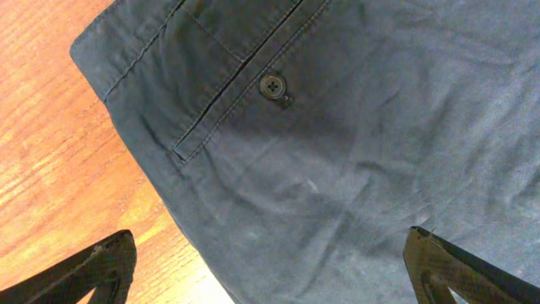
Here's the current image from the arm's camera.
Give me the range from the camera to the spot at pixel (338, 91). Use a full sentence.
From the viewpoint of this photo, the spot at pixel (338, 91) is 0.16 metres away.

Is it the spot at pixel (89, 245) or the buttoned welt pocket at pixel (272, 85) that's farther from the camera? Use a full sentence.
As for the spot at pixel (89, 245) and the buttoned welt pocket at pixel (272, 85), the farther away is the spot at pixel (89, 245).

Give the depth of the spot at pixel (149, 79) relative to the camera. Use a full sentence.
Measured from the camera, the spot at pixel (149, 79) is 0.17 metres away.

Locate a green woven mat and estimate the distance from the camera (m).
I can't spot any green woven mat.

